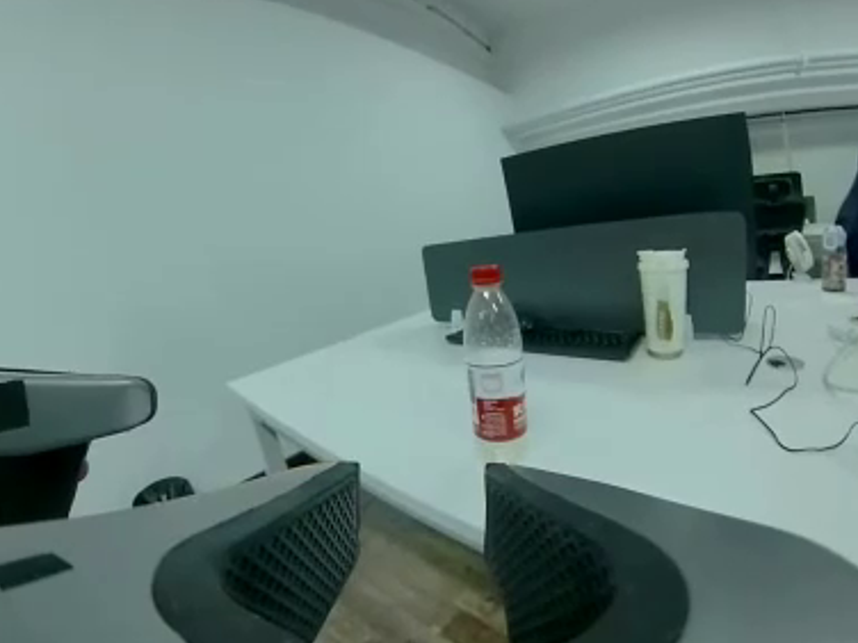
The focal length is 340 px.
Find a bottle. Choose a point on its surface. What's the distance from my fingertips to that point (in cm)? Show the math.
Where the fingertips would meet: at (411, 456), depth ≈ 10.7 cm
Bottle: at (494, 334), depth ≈ 35.5 cm
Forward = object depth - fingertip depth = 35.5 - 10.7 = 24.8 cm
Right of the fingertips ≈ 7.1 cm
Down from the fingertips ≈ -1.2 cm
Straight-line distance = √(forward² + right² + down²) = √(24.8² + 7.1² + (-1.2)²) = 25.8 cm
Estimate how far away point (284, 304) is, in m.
1.563
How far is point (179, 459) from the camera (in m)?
1.163
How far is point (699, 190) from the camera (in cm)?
64.8
